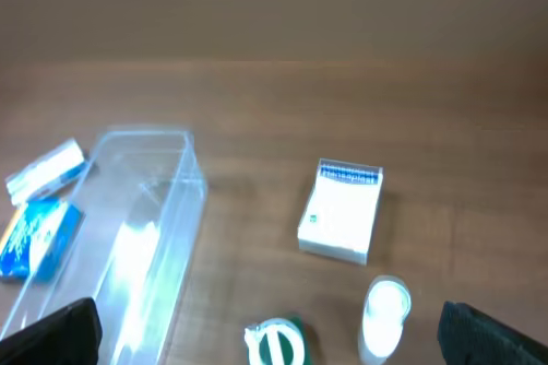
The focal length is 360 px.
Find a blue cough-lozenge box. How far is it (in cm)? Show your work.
Position in the image: (33, 246)
Edge pixels: (15, 278), (57, 199)
Apparent size = sqrt((57 - 15)**2 + (278 - 199)**2) = 89 px
Real size ~ 11.5 cm
Distance from the camera = focal length * real size / apparent size = 360 * 11.5 / 89 = 46.5 cm
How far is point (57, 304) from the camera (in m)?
0.45
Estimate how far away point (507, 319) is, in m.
0.36
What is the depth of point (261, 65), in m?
0.64
